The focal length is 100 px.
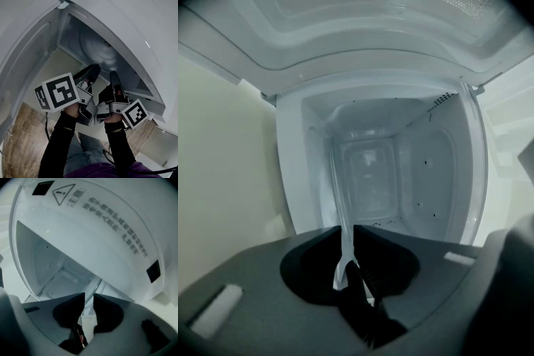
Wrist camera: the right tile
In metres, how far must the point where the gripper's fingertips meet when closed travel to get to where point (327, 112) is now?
0.14

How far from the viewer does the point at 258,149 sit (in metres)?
0.07

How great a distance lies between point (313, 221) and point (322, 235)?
0.82 inches

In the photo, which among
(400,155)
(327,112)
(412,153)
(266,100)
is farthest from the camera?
(400,155)

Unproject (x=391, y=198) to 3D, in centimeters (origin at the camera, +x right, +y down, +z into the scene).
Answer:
(12.3, 7.2, 35.6)

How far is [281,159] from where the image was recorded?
0.08 meters

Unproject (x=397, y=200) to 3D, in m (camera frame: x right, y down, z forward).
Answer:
(0.144, 0.076, 0.350)

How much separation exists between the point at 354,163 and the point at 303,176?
0.27 m

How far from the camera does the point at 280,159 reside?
8.4 centimetres

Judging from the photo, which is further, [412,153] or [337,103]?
[412,153]

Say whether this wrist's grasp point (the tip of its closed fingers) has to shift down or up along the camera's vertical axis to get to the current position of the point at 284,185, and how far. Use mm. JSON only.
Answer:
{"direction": "up", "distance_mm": 45}

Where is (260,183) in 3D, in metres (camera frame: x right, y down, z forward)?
(-0.089, 0.006, 0.077)

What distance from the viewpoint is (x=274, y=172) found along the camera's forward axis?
0.10 metres

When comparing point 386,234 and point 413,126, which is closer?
point 386,234

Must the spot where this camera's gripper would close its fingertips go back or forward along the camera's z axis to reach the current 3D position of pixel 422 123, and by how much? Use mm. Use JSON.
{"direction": "forward", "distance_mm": 52}

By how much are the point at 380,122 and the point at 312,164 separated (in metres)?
0.20

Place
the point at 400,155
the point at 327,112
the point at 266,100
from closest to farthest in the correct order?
the point at 266,100
the point at 327,112
the point at 400,155

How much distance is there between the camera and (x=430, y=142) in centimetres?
16.6

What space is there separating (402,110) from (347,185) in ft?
0.86

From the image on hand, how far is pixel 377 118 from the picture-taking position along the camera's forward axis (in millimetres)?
197

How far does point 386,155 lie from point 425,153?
0.15 meters

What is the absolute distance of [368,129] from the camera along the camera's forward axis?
271 mm

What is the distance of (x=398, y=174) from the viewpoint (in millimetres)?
327

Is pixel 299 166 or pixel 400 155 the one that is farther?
pixel 400 155

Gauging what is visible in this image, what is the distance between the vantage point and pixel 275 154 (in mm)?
99

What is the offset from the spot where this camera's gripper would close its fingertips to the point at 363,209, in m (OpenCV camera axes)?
(0.026, 0.060, 0.253)

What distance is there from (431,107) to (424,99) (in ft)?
0.10
